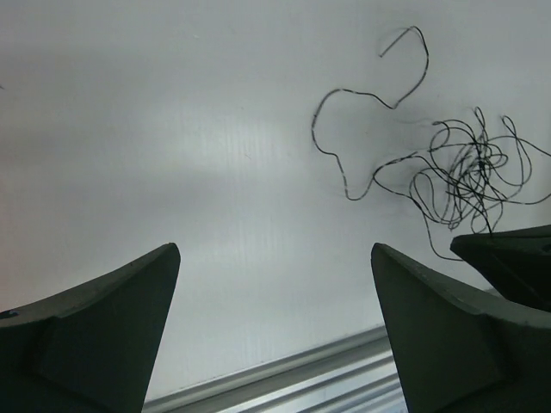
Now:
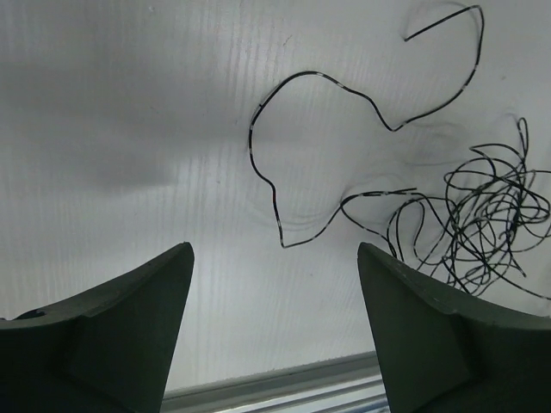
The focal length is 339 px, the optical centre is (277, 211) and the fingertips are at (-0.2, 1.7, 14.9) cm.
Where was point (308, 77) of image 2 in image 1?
[336, 93]
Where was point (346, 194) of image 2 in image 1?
[375, 166]
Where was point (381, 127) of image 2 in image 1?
[385, 109]
